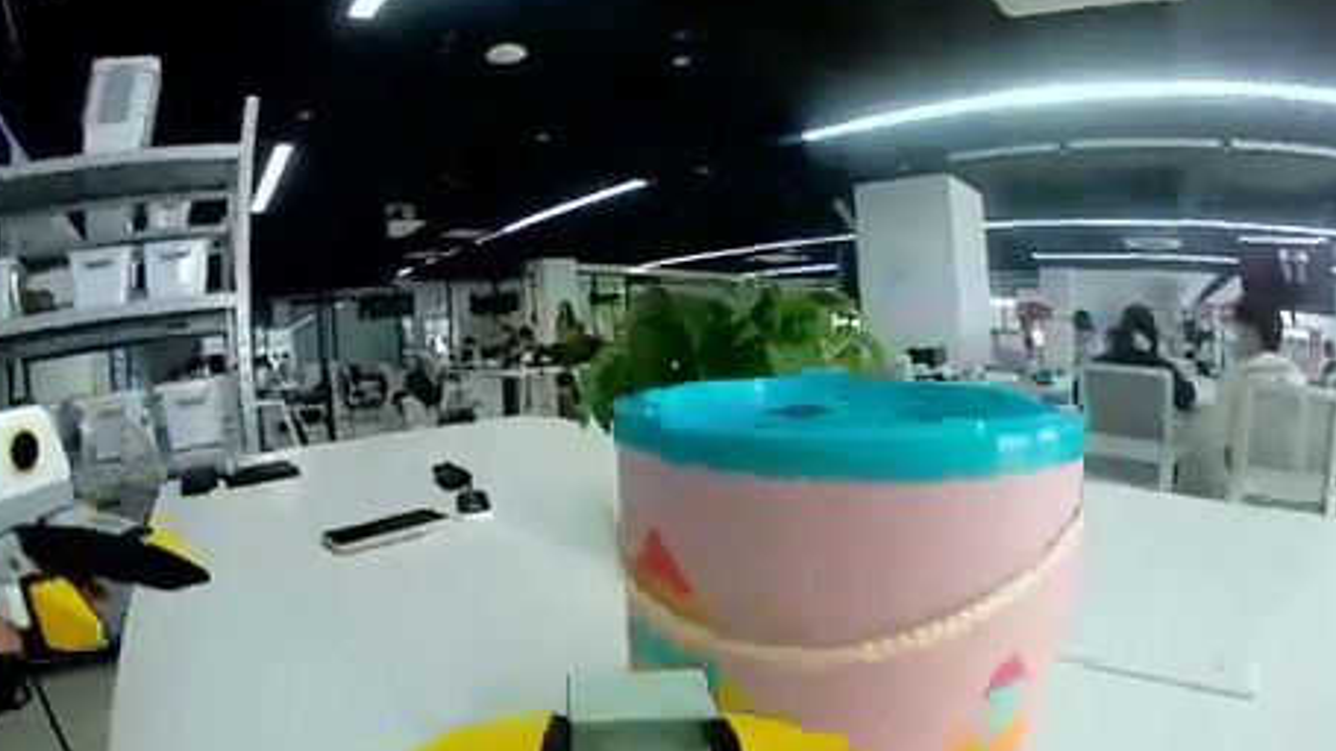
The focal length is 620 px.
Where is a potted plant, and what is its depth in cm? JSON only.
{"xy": [706, 332], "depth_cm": 59.7}
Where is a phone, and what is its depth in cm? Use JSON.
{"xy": [394, 529], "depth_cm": 74.5}
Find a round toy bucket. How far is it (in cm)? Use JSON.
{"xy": [850, 547], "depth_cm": 16.1}
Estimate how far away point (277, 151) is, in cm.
375.5
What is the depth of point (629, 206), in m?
5.441
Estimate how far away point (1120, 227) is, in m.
4.187
